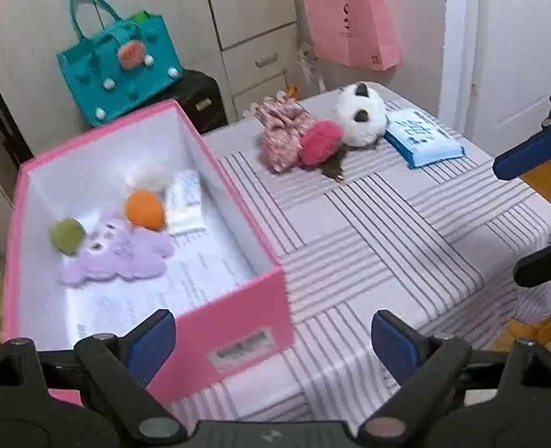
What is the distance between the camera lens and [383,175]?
0.449 meters

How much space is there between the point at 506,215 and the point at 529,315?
0.519ft

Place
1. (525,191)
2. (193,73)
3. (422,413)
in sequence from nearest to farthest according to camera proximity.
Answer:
1. (422,413)
2. (525,191)
3. (193,73)

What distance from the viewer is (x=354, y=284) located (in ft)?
1.144

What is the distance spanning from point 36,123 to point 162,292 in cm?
87.9

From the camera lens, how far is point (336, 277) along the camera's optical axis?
357mm

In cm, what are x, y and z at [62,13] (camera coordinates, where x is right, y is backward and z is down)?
(-57.3, -81.2, -57.3)

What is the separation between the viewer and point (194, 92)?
990 millimetres

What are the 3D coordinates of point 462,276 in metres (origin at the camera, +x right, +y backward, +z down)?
(0.178, -0.335, 0.049)

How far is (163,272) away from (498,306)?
0.355m

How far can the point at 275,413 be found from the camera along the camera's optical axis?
0.277 metres

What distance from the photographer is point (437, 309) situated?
0.316 metres

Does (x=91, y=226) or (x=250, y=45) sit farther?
(x=250, y=45)

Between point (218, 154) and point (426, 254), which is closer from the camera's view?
point (426, 254)

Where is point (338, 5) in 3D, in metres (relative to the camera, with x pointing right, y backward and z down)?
(0.193, -1.022, -0.661)

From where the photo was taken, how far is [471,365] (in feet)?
0.285

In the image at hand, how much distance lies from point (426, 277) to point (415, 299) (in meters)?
0.029

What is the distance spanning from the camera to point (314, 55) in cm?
121.6

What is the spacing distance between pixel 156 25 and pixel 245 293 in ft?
2.906

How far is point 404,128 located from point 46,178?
0.459 m

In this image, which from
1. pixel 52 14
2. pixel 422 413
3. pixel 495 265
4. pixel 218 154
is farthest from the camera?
pixel 52 14

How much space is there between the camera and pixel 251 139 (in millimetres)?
537
